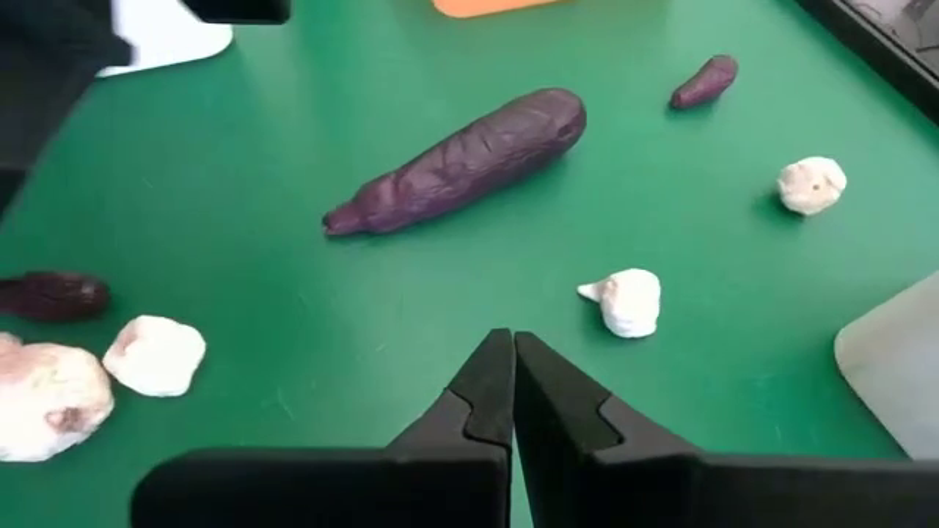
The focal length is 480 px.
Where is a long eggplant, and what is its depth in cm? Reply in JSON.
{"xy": [462, 159], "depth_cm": 24.8}
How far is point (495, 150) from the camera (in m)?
0.253
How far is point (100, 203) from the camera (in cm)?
25.1
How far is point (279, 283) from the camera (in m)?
0.239
